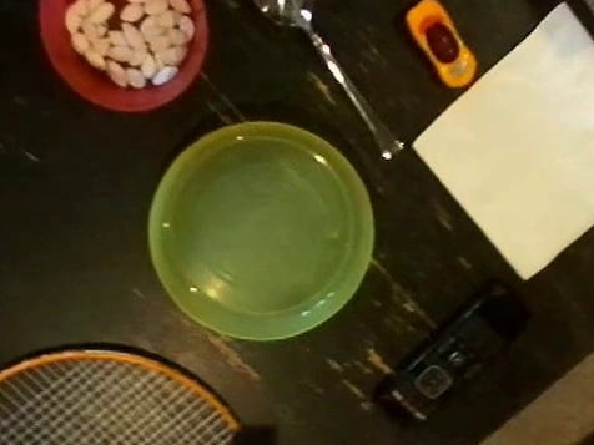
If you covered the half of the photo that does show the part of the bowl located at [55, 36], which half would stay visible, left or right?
right

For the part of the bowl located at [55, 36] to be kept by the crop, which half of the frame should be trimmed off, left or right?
right

